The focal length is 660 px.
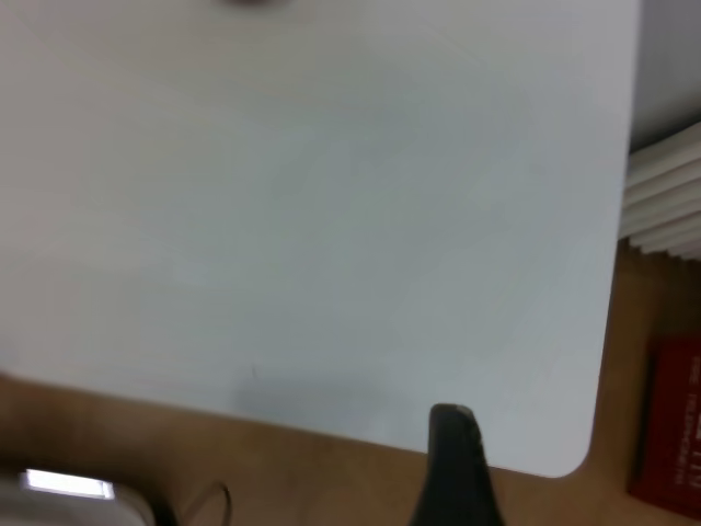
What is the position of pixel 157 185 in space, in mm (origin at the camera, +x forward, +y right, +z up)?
(441, -123, 55)

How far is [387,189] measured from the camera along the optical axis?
47.4 centimetres

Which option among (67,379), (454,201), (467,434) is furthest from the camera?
(454,201)

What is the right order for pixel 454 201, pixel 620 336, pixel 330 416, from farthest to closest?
pixel 620 336, pixel 454 201, pixel 330 416

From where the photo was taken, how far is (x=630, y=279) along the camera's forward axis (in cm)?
155.9

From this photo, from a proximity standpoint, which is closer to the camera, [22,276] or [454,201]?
[22,276]

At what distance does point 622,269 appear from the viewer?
5.113 feet

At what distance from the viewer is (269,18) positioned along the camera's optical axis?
1.562 ft

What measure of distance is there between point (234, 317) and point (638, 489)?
1.382 m

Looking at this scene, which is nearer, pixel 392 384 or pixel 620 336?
pixel 392 384

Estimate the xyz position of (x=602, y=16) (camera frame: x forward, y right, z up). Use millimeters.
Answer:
(535, 205, 200)

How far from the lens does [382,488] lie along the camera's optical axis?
52.09 inches

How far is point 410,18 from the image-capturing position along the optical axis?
1.637 ft

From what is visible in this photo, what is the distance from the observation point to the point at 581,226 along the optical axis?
0.501 metres

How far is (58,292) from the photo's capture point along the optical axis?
0.418m

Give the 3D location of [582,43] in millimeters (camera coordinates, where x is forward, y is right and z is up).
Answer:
(526, 186, 177)

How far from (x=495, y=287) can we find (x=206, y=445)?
0.930 metres

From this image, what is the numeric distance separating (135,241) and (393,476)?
1023 millimetres

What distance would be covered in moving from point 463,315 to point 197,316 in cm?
18.4

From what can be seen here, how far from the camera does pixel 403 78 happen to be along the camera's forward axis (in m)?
0.490

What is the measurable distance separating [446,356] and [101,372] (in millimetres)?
227

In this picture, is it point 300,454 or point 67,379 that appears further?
point 300,454

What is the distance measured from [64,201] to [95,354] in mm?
100
